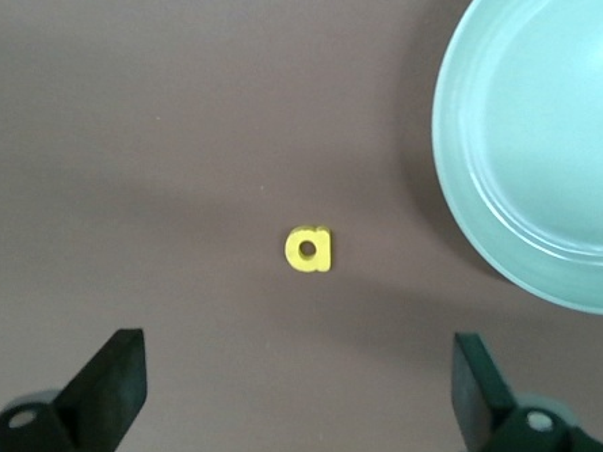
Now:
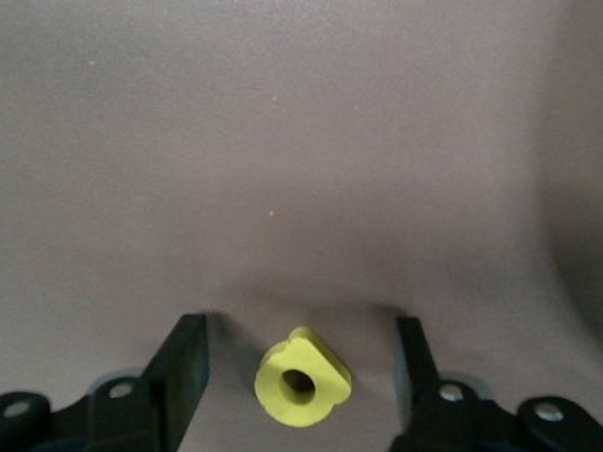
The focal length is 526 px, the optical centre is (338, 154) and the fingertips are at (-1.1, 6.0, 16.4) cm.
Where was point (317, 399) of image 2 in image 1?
[317, 257]
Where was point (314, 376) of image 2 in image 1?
[316, 244]
